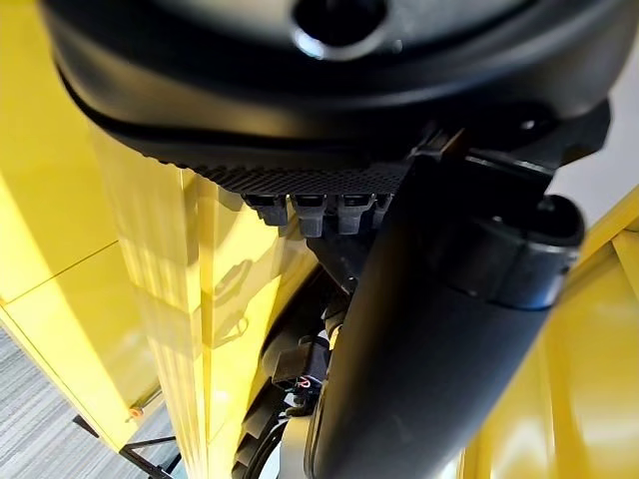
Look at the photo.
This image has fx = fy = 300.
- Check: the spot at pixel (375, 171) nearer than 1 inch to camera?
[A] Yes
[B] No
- [B]
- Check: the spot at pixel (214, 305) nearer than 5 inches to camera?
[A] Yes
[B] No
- [B]
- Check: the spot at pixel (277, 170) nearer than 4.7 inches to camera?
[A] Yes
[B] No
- [A]
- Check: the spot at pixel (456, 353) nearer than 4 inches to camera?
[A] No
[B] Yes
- [B]
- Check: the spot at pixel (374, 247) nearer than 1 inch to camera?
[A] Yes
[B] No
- [B]
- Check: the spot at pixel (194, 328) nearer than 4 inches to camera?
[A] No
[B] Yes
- [A]
